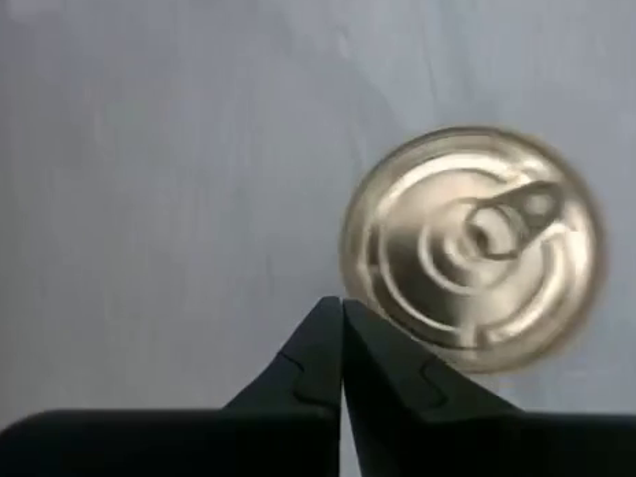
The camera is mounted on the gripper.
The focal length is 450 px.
Q1. Need the farther of point (240, 185) and point (374, 283) from the camera.
A1. point (240, 185)

Q2. Estimate depth: point (507, 222). Give it in mm.
A2. 154 mm

Q3. What's the depth of point (324, 51) in this frame in mm?
A3. 216 mm

Q4. Kindly provide the distance between point (507, 222) and point (122, 147). Give it in mm.
A4. 195 mm

Q5. Work out how far point (33, 315) is from the camera's viewpoint. Give it in mm.
A5. 241 mm

